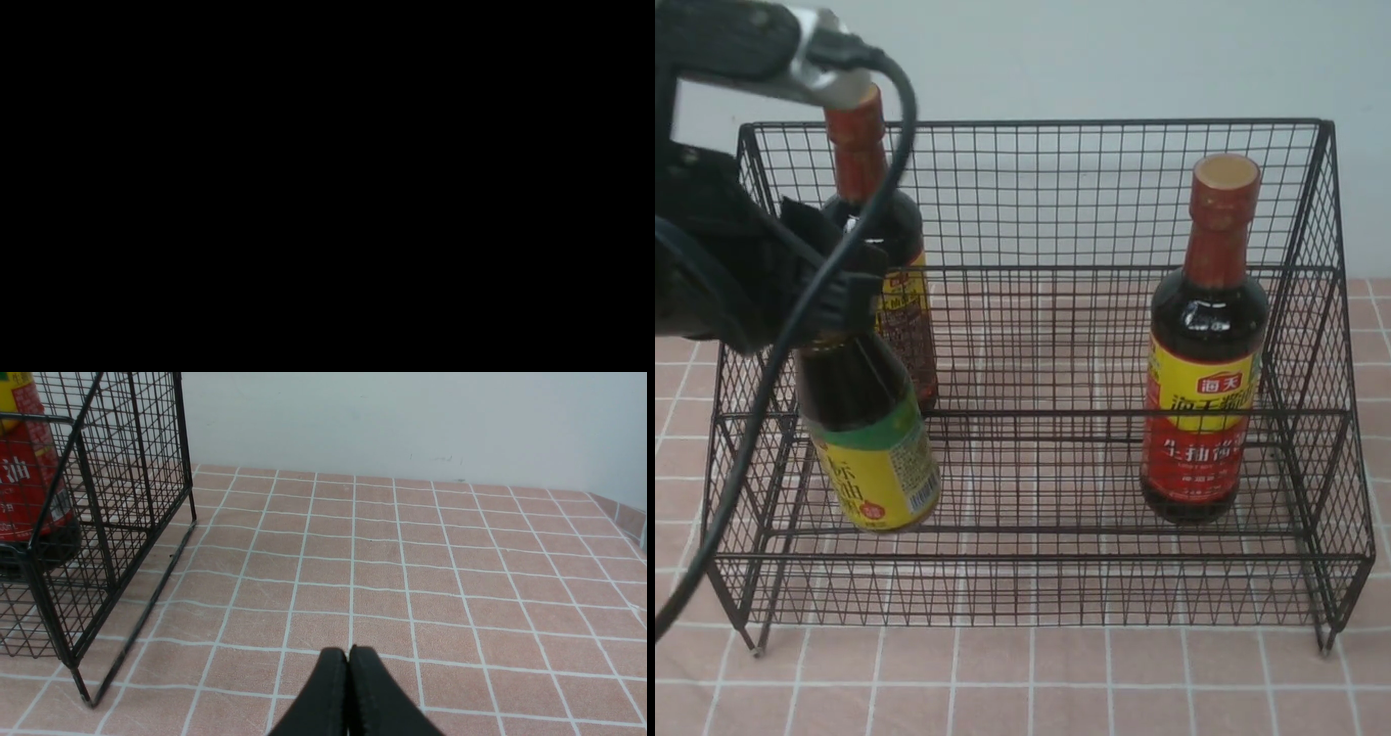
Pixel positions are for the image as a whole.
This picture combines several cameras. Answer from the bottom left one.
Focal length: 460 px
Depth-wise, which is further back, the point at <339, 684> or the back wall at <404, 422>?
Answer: The back wall at <404, 422>
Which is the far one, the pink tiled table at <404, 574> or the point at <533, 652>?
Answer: The pink tiled table at <404, 574>
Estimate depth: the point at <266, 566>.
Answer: About 427 millimetres
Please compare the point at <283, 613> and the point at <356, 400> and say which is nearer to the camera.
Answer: The point at <283, 613>
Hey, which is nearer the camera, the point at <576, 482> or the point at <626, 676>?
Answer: The point at <626, 676>
